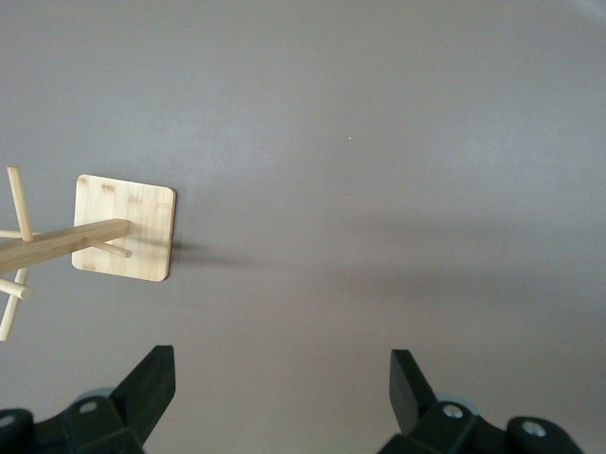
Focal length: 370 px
- pixel (x=131, y=27) observed depth (inches): 22.5
- pixel (x=343, y=285) observed depth (inches): 24.6
- depth to pixel (x=428, y=284) (inches): 24.6
- camera range to pixel (x=158, y=159) (inches): 23.6
